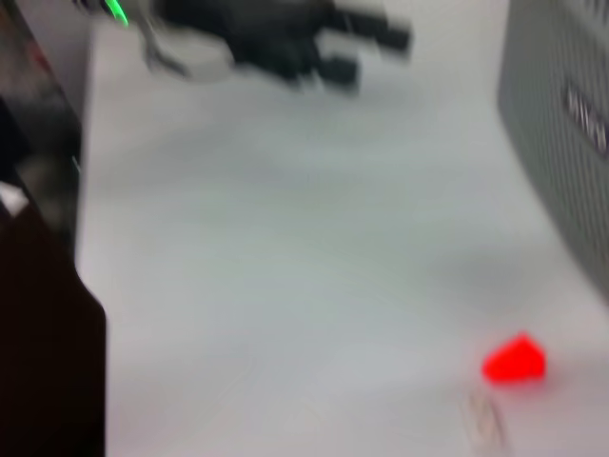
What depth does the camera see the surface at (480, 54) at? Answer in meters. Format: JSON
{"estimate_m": 0.537}
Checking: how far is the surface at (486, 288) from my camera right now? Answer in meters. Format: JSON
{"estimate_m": 0.384}
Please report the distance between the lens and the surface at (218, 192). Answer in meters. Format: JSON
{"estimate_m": 0.467}
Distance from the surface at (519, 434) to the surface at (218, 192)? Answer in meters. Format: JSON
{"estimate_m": 0.278}
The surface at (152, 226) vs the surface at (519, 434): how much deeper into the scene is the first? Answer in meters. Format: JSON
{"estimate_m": 0.128}
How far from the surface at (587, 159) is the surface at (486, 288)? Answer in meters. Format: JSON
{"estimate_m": 0.101}
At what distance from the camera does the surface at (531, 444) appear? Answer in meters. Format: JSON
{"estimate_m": 0.320}
